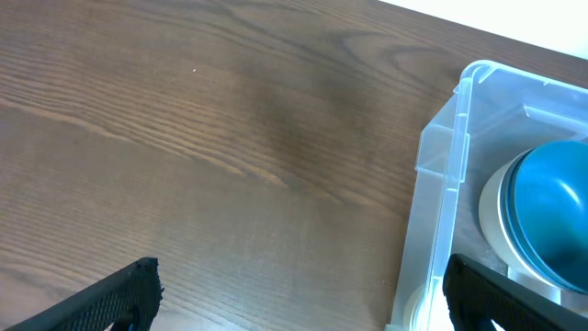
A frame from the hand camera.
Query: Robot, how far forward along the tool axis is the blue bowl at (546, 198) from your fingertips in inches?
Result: 10.0
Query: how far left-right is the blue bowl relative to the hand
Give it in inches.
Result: 12.7 right
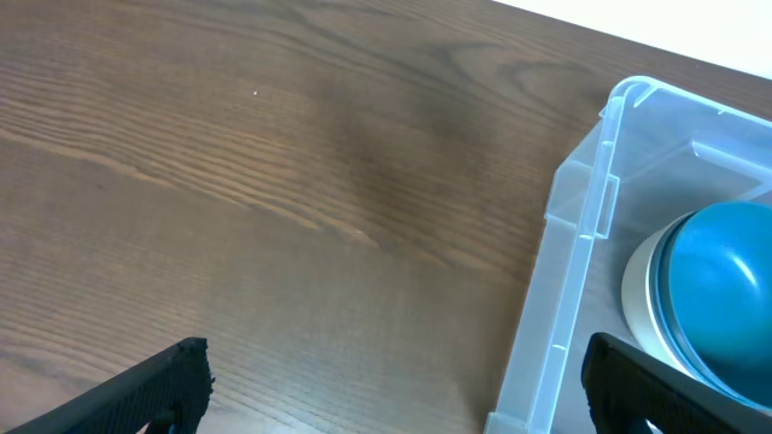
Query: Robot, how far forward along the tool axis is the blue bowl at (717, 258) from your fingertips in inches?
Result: 10.0
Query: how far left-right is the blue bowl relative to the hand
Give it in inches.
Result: 12.7 right
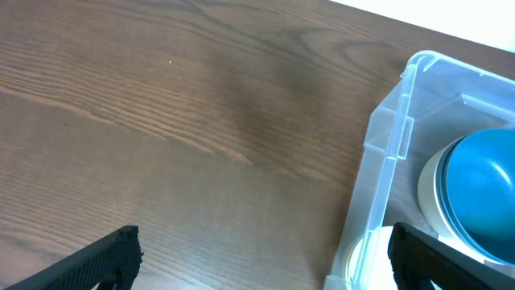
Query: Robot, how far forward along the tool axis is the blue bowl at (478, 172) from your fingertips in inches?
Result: 10.0
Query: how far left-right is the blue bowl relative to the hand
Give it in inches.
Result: 12.7 right
